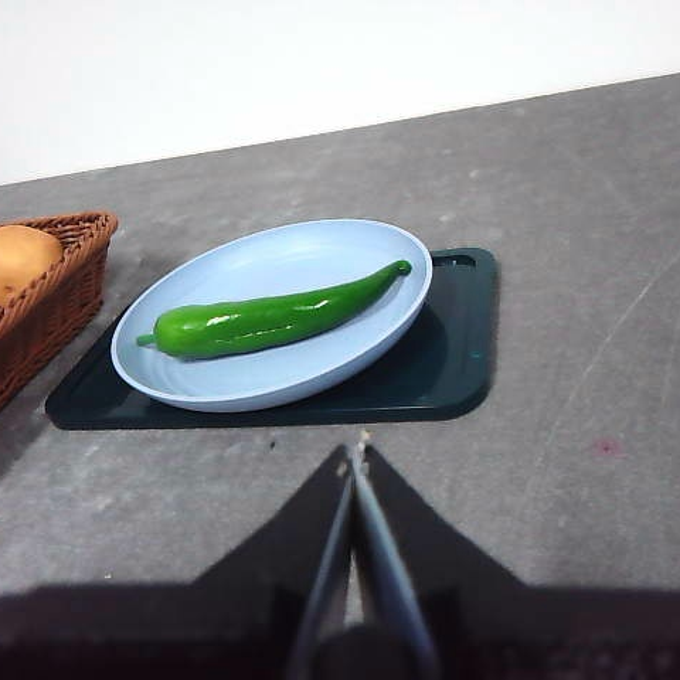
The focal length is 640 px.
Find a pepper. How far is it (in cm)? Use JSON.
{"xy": [221, 329], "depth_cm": 37.2}
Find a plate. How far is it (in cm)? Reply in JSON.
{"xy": [306, 255], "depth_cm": 45.4}
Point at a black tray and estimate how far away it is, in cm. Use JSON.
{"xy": [432, 376], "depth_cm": 33.6}
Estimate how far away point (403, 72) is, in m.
0.694
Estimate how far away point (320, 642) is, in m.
0.088
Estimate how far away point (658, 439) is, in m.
0.273
